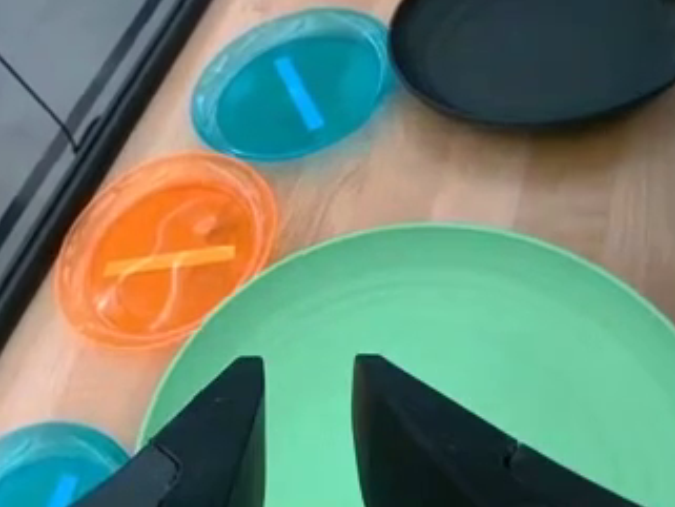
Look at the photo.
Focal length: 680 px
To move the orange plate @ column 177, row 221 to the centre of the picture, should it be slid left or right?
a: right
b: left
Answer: a
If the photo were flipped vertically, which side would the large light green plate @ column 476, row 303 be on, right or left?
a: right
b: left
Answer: a
